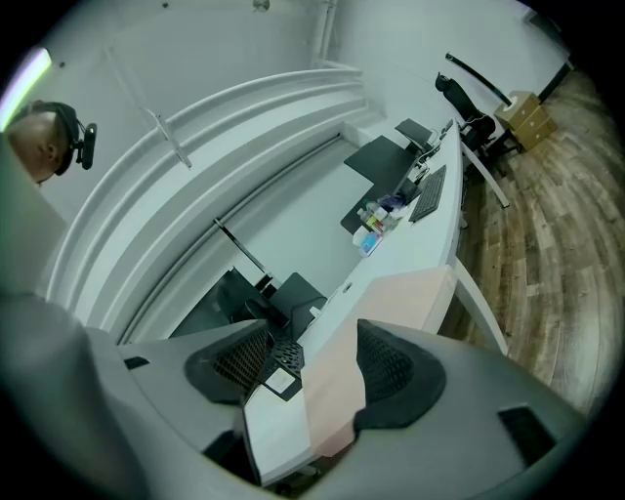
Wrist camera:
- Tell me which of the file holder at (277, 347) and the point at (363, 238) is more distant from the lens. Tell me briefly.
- The farther one is the point at (363, 238).
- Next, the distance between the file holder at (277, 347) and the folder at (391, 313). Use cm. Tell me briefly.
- Approximately 35.6 centimetres.
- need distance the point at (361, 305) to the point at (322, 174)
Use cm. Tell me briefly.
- Around 135.1 centimetres.
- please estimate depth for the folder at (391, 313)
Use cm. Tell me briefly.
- About 22.9 centimetres from the camera.
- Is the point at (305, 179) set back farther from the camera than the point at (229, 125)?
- Yes
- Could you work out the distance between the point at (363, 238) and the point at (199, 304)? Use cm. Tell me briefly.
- 88.8 centimetres
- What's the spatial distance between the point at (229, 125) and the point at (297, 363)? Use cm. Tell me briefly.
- The distance is about 139.9 centimetres.
